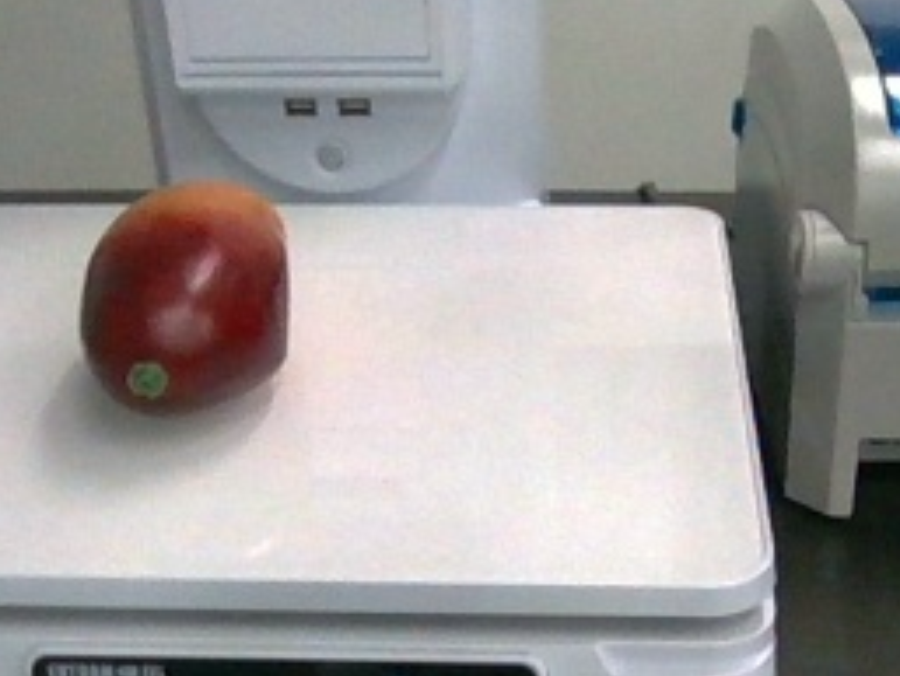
### Width of the mango seen at [183, 292] please. (in millimeters)
Around 59 millimetres, I'd say.

